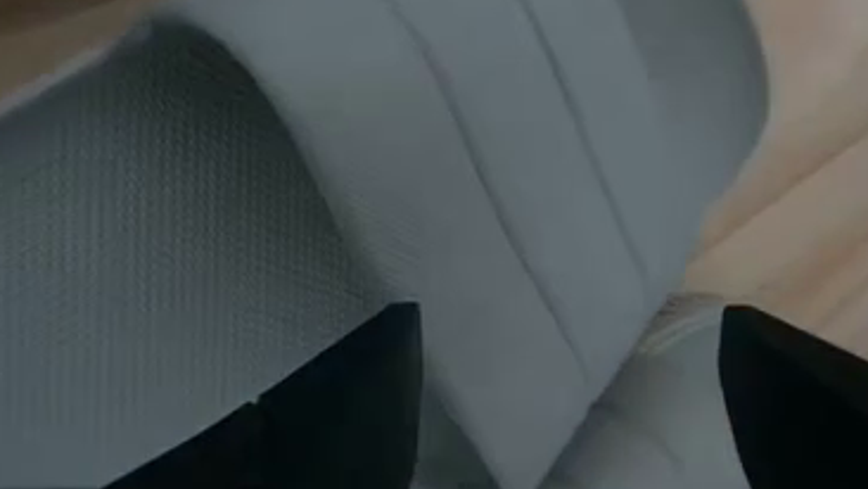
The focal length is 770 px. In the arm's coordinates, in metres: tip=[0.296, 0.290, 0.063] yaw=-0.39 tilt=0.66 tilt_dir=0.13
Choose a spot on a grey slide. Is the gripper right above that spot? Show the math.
Grey slide: at (430, 115)
Spot straight below the gripper: (516, 332)
Error right in the image ≈ -0.016 m
Error up in the image ≈ 0.033 m
Image right, in the arm's axes = (cos(yaw), sin(yaw)) = (cos(-0.39), sin(-0.39)) = (0.925, -0.380)
Image up, in the arm's axes = (-sin(yaw), cos(yaw)) = (0.380, 0.925)
Move = error right · image right + error up · image up = -0.016 · (0.925, -0.380) + 0.033 · (0.380, 0.925) = (-0.002, 0.037) m
Target = tip + move = (0.296, 0.290) + (-0.002, 0.037) = (0.294, 0.327) m
Length of the move = √((-0.002)² + 0.037²) = 0.037 m
Lined up (within 0.02 m)? 0.037 ≥ 0.02, so no
